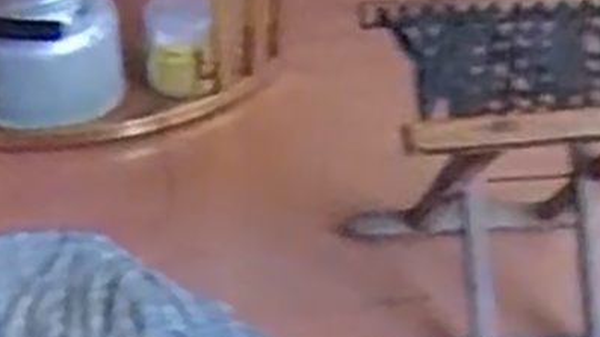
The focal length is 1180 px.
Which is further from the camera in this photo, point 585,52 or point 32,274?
point 32,274

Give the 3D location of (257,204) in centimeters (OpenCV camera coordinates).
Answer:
(-5.0, 4.3, 140.3)

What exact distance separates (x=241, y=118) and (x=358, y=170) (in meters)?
0.268

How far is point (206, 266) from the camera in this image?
136.2cm

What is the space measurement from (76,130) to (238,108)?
224 millimetres

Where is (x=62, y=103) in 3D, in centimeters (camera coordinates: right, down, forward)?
(-32.2, -8.8, 158.4)

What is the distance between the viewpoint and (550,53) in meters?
1.136

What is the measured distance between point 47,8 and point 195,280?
0.383 m

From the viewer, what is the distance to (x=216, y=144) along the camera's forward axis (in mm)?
1475

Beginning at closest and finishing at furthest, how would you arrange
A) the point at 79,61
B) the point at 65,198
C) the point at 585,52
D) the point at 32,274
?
the point at 585,52 < the point at 32,274 < the point at 65,198 < the point at 79,61

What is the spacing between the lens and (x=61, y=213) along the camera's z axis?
1.402 meters

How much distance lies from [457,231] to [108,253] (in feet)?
1.251

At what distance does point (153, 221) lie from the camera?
4.592ft

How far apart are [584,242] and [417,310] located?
205 millimetres

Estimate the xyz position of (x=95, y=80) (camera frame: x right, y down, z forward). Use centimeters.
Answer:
(-27.5, -11.8, 157.3)

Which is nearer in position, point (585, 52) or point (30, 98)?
point (585, 52)

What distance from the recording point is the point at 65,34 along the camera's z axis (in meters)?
1.420

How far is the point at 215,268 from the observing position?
4.461 ft

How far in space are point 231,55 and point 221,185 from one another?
233 mm

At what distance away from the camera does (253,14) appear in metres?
1.542

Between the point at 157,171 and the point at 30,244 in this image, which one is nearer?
the point at 30,244

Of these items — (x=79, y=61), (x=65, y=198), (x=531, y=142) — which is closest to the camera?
(x=531, y=142)

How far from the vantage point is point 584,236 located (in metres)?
1.331
